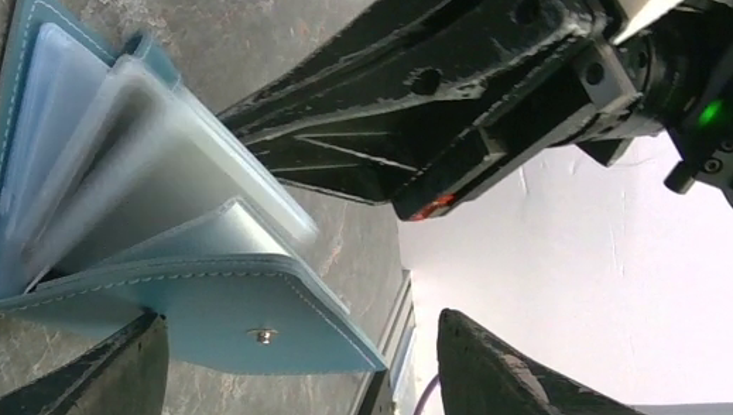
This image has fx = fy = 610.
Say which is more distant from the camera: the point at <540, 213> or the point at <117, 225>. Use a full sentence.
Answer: Comparing how far the point at <540, 213> and the point at <117, 225> are from the camera, the farther is the point at <540, 213>.
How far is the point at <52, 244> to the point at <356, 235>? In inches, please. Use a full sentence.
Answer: As the crow flies, the point at <52, 244> to the point at <356, 235> is 14.2 inches.
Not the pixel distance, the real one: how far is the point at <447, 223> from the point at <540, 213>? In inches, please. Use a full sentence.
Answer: The distance of the point at <447, 223> from the point at <540, 213> is about 4.0 inches.
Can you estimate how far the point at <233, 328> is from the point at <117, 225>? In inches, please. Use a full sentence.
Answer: The direct distance between the point at <117, 225> and the point at <233, 328> works out to 1.5 inches.
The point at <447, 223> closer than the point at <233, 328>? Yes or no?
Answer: No
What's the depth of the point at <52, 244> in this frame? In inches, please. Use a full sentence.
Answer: The point at <52, 244> appears at a camera distance of 5.5 inches.
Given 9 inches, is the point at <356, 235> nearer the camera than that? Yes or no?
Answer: No
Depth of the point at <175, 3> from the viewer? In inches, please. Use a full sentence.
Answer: From the look of it, the point at <175, 3> is 9.2 inches from the camera.
